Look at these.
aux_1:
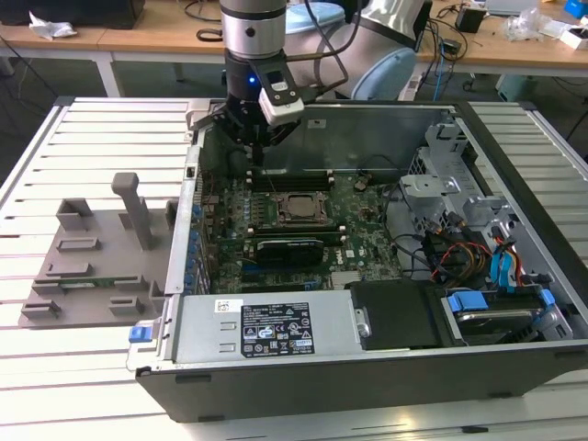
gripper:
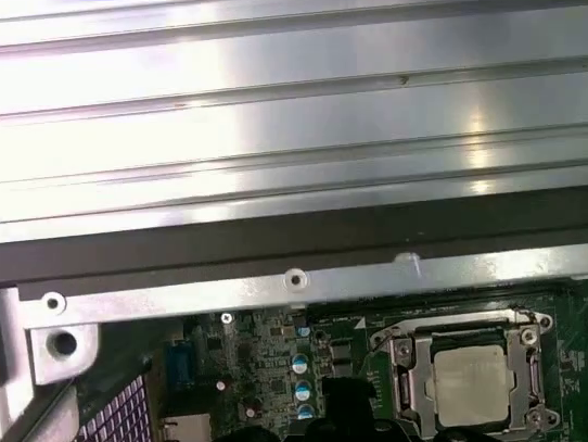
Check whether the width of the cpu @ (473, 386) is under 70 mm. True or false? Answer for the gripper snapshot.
True.
